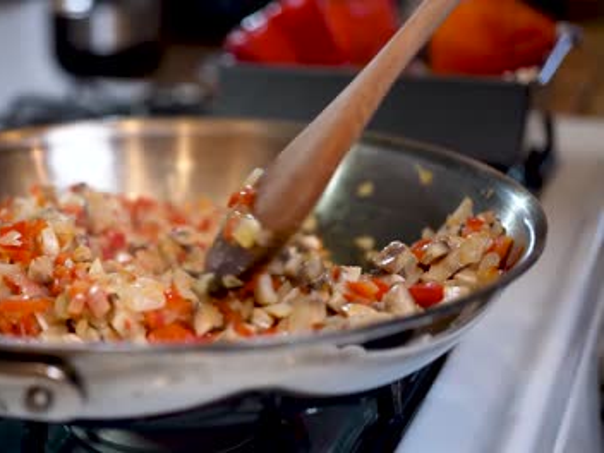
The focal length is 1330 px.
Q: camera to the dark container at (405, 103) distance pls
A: The dark container at (405, 103) has a depth from the camera of 75.9 cm.
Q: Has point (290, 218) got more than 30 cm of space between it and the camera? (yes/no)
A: yes
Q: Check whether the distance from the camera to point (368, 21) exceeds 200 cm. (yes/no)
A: no
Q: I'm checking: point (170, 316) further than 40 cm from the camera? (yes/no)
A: yes
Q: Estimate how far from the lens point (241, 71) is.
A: Point (241, 71) lies at roughly 80.2 cm from the camera.
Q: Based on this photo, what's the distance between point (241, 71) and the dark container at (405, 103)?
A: The vector from point (241, 71) to the dark container at (405, 103) has a length of 10.5 cm.
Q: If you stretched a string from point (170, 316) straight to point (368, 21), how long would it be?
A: Taking depth into account, point (170, 316) and point (368, 21) are 37.2 cm apart.
